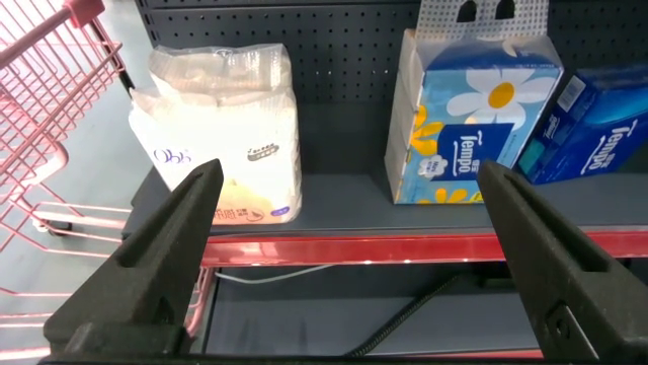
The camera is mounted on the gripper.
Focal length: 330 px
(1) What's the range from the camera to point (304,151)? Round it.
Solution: Approx. 52 centimeters.
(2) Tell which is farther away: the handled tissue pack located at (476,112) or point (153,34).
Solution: Point (153,34).
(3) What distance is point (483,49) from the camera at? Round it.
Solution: Approx. 32 centimeters.
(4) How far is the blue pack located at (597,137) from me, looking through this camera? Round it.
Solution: Approx. 42 centimeters.
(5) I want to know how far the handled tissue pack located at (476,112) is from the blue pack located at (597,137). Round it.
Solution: Approx. 20 centimeters.
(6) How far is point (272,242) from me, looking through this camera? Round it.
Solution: Approx. 42 centimeters.
